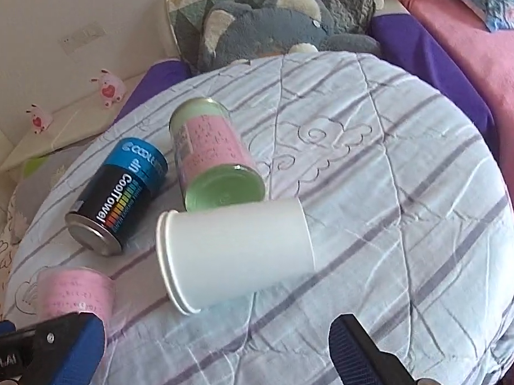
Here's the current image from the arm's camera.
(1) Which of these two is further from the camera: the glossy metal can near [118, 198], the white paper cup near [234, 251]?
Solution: glossy metal can
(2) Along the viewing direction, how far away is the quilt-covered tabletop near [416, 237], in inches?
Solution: 8.4
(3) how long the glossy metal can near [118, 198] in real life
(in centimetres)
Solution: 12.4
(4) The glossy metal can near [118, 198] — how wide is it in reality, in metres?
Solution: 0.064
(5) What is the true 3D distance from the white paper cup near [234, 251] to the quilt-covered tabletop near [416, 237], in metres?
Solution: 0.130
